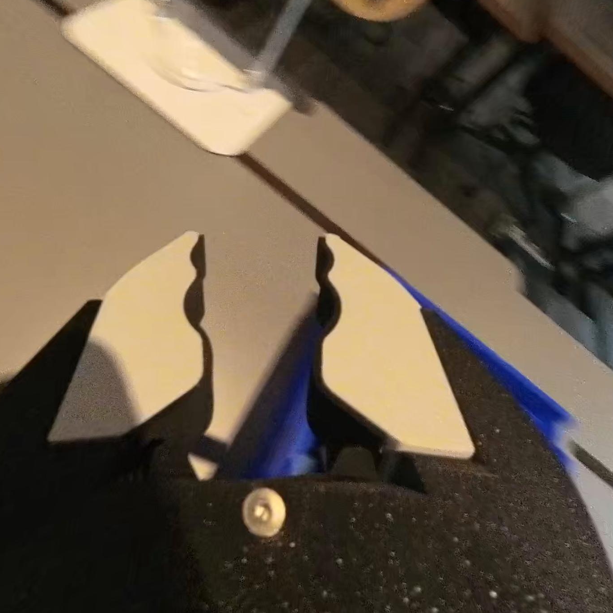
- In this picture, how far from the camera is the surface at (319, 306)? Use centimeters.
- 10.5 cm
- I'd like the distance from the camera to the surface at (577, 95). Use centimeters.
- 129.4 cm
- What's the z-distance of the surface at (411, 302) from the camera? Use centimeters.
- 9.6 cm
